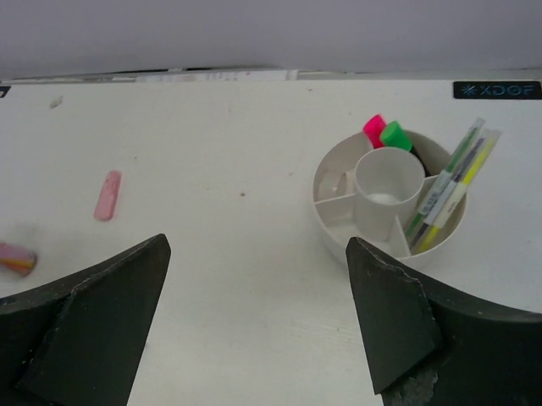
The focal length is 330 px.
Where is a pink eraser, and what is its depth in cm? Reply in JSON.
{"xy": [104, 211], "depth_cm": 49.8}
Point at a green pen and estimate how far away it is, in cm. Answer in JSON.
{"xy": [445, 175], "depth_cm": 31.1}
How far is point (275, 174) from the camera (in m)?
0.474
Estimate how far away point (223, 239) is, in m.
0.447
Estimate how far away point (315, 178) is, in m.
0.349
